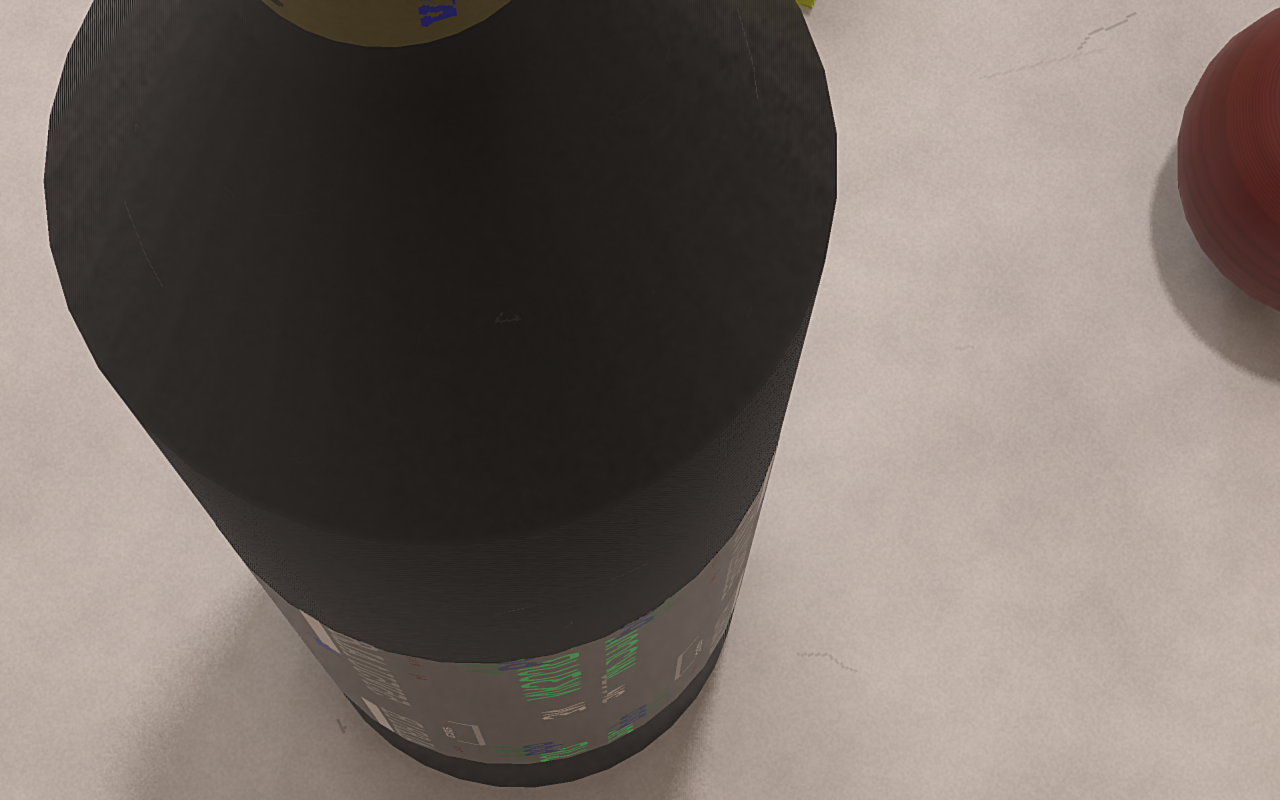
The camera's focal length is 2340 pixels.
What distance is the point at (645, 667) from the camera at in m?
Answer:
Roughly 0.370 metres.
What's the depth of the point at (1001, 730) in this frame in m?
Answer:
Roughly 0.476 metres.
Measure the point at (186, 21) to the point at (1001, 730), straight line. Measure in m.
Answer:
Roughly 0.302 metres.
Estimate the camera's range to the point at (834, 703). Measure in m.
Answer:
Roughly 0.477 metres.
